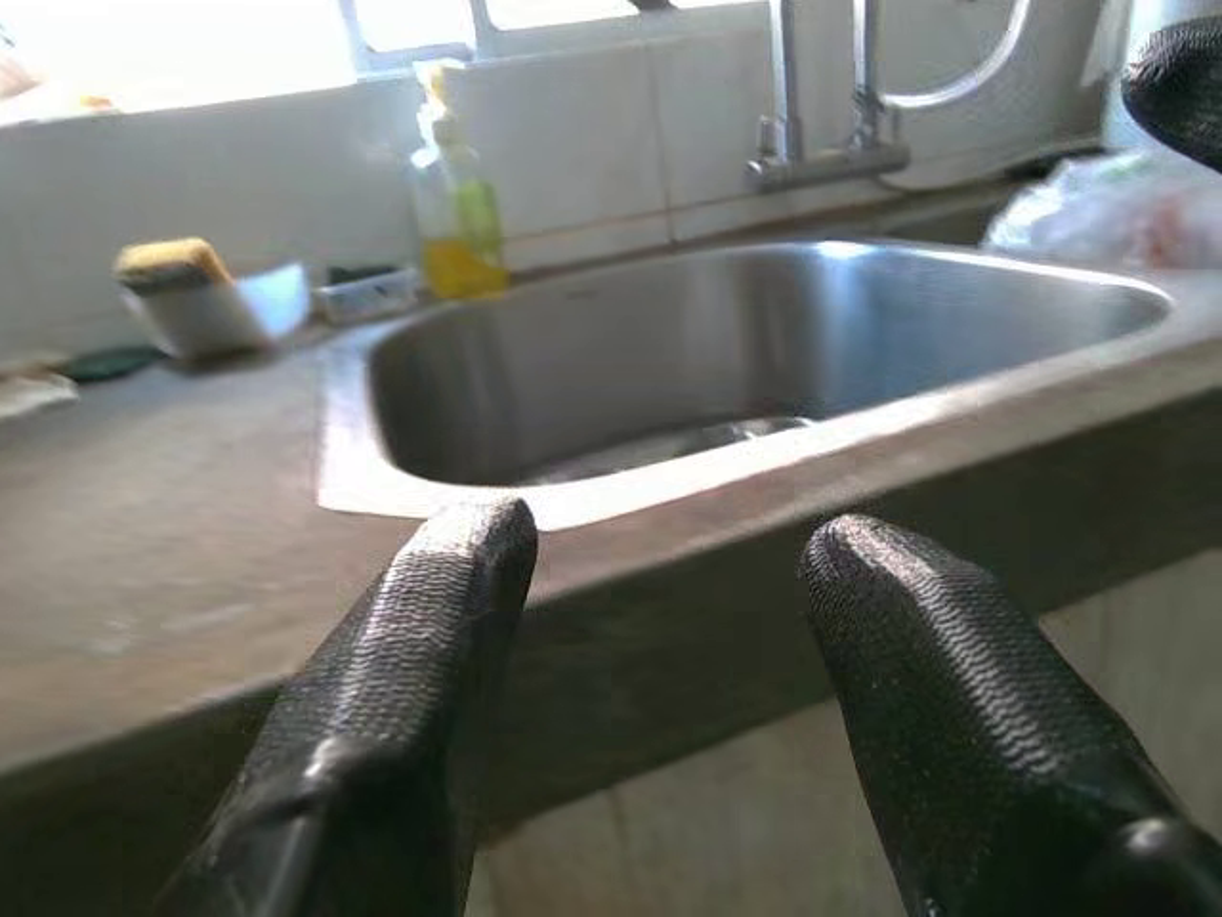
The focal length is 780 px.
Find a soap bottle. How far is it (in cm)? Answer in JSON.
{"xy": [451, 191], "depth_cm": 64.9}
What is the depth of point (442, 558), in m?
0.078
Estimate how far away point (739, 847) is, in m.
0.312
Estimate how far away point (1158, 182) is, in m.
0.489
